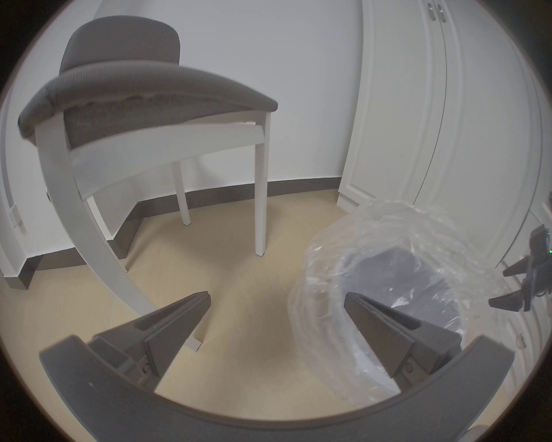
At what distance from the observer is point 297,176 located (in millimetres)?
888

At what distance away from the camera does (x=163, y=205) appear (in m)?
0.64

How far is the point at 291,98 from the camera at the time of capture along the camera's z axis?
1.992 ft

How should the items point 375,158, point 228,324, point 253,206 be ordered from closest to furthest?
point 228,324
point 375,158
point 253,206

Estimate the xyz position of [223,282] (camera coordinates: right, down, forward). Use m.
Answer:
(-0.153, 0.177, 0.401)

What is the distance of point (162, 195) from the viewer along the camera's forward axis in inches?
24.16

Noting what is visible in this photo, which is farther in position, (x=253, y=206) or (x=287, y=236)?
(x=253, y=206)

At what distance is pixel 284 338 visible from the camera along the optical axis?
289mm

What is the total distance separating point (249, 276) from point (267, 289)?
68 millimetres

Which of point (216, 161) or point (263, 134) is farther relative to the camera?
point (216, 161)

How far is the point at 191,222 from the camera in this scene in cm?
62.2

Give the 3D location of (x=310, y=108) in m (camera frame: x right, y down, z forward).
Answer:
(0.189, -0.615, 0.670)

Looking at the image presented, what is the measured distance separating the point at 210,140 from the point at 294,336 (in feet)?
1.34

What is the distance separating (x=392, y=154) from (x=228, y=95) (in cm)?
64.6

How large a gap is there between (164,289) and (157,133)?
17.22 inches

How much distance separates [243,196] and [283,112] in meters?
0.49

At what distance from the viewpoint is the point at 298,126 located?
0.71 meters

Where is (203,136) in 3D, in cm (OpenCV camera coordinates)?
(-8.1, -9.7, 14.4)

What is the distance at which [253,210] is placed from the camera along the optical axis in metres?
0.74

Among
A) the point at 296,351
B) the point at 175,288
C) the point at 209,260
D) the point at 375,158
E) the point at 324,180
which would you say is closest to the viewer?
the point at 296,351

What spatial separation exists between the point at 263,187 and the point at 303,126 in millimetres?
586

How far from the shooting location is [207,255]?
1.564ft

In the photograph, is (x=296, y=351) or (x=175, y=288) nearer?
(x=296, y=351)
